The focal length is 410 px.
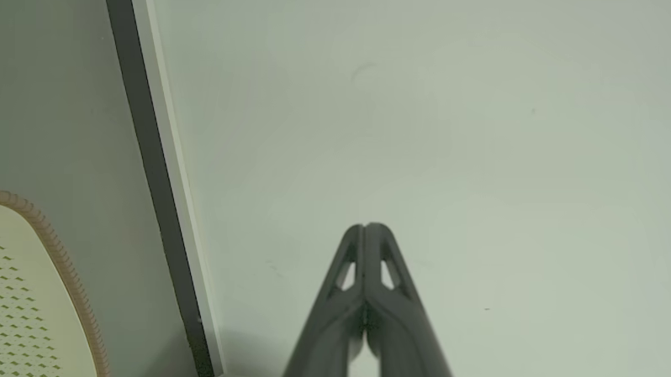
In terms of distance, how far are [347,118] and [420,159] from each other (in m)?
0.073

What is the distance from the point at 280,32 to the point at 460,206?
220mm

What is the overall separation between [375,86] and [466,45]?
0.260ft

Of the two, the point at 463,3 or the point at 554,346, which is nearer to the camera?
the point at 463,3

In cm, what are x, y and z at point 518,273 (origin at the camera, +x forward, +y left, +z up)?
(37.0, -16.8, -7.8)

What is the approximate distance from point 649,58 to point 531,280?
20.3cm

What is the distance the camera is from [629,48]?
28.0 cm

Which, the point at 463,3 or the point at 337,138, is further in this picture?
the point at 337,138

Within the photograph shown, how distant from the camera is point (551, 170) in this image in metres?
0.322

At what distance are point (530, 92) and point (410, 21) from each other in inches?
4.22

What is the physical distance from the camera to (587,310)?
0.357m

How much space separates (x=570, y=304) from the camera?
1.186ft

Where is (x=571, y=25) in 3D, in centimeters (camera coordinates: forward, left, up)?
(28.7, -16.8, 11.7)

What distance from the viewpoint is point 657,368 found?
0.361 metres

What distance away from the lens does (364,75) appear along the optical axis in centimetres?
34.9

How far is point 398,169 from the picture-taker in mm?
369

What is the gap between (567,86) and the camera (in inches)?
11.74

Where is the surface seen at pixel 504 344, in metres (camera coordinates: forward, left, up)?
(0.404, -0.170, -0.158)

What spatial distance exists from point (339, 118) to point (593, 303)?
0.919 feet

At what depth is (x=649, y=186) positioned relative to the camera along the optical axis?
0.998 ft
